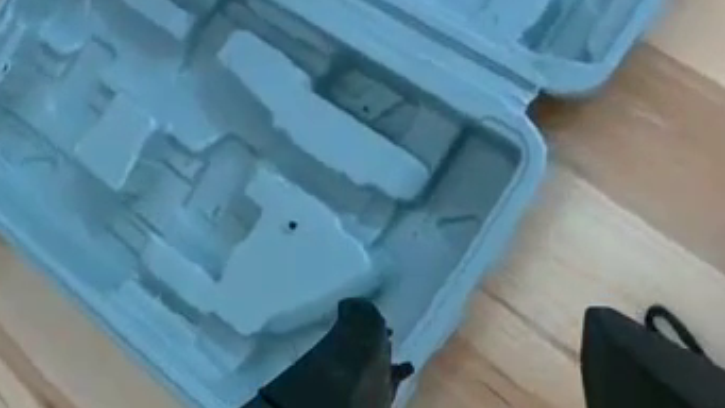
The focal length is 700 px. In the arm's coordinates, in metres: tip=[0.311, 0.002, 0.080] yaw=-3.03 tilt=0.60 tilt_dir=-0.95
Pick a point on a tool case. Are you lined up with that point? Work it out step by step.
Tool case: at (230, 128)
Spot straight below the gripper: (572, 338)
Error right in the image ≈ -0.108 m
Error up in the image ≈ 0.067 m
Image right, in the arm's axes = (cos(yaw), sin(yaw)) = (cos(-3.03), sin(-3.03)) = (-0.994, -0.111)
Image up, in the arm's axes = (-sin(yaw), cos(yaw)) = (0.111, -0.994)
Move = error right × image right + error up × image up = -0.108 × (-0.994, -0.111) + 0.067 × (0.111, -0.994) = (0.115, -0.055) m
Target = tip + move = (0.311, 0.002) + (0.115, -0.055) = (0.426, -0.053) m
Length of the move = √(0.115² + (-0.055)²) = 0.127 m
Lined up (within 0.02 m)? 0.127 ≥ 0.02, so no
